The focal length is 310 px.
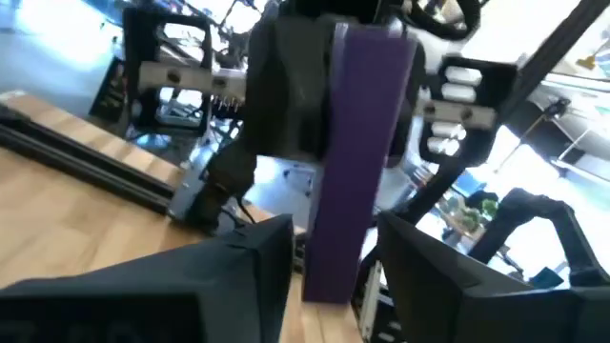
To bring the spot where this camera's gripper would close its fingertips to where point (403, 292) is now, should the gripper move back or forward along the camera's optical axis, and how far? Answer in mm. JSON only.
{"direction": "back", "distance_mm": 26}

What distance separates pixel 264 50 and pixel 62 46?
3.611 meters

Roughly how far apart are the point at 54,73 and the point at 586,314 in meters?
3.084

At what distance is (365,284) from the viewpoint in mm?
676

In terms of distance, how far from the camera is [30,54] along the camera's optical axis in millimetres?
2310

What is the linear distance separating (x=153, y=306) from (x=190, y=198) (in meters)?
0.576

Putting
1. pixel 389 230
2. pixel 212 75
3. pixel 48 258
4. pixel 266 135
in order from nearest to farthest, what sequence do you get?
pixel 389 230 < pixel 266 135 < pixel 212 75 < pixel 48 258

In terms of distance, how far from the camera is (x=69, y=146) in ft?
1.700

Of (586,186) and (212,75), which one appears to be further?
(586,186)

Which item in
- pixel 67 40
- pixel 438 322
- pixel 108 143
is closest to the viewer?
pixel 438 322

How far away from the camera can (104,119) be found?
7.022 feet

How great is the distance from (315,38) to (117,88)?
2.445m

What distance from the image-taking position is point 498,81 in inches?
6.22

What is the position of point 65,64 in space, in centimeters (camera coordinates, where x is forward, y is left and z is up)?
(252.3, 200.5, 91.5)

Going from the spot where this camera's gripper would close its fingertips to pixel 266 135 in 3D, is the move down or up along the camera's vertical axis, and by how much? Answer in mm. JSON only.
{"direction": "up", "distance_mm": 34}

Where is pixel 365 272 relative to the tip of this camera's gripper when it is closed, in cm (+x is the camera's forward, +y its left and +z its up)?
(56.4, -11.5, -19.3)

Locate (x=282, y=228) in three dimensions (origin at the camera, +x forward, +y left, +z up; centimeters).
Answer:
(9.3, 0.8, -1.6)

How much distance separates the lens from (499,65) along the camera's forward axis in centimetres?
15.2

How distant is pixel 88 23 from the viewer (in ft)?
11.073

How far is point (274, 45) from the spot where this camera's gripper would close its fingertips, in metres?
0.072

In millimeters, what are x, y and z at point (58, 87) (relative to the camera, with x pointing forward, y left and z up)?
(2183, 1782, 628)

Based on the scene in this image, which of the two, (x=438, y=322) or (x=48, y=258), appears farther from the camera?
(x=48, y=258)

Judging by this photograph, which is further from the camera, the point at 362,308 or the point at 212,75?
the point at 362,308

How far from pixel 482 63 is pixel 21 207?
0.525m

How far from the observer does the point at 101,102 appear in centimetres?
212.6

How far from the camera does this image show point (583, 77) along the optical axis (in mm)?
2893

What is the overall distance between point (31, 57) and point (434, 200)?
299.6 cm
